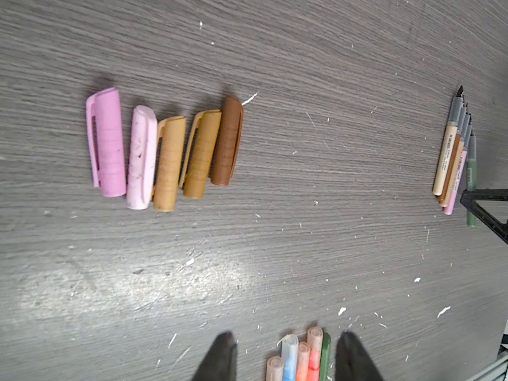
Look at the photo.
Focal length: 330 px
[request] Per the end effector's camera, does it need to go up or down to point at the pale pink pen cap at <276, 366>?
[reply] down
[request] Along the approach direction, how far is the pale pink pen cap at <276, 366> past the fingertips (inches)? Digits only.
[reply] 5.2
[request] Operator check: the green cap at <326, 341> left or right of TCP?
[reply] right
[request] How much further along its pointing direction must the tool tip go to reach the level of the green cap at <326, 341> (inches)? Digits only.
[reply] 6.5
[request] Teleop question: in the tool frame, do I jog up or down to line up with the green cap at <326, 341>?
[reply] down
